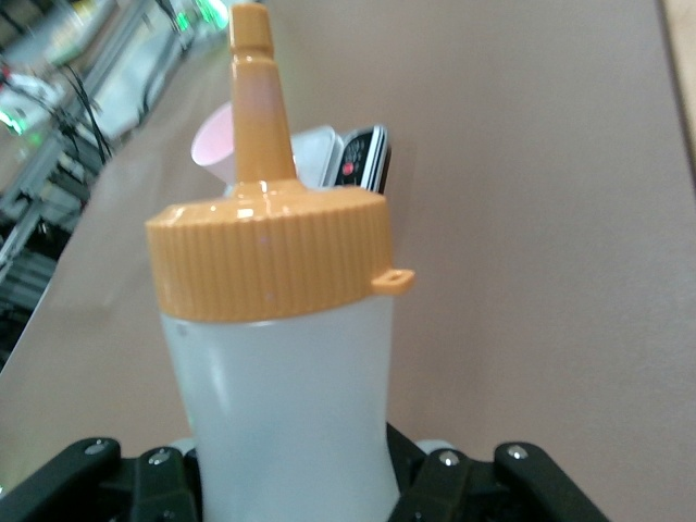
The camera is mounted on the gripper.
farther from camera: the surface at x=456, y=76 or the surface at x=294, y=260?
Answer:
the surface at x=456, y=76
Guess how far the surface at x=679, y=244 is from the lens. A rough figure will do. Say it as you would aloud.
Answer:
twenty-six centimetres
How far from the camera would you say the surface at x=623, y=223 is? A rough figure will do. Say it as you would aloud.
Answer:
twenty-eight centimetres
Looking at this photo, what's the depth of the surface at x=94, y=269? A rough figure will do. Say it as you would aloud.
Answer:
sixty-six centimetres
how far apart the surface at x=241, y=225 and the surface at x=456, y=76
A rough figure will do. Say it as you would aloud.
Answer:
forty-three centimetres
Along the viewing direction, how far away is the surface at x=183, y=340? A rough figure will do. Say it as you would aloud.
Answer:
nine centimetres
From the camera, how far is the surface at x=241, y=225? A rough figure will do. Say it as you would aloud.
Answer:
eight centimetres
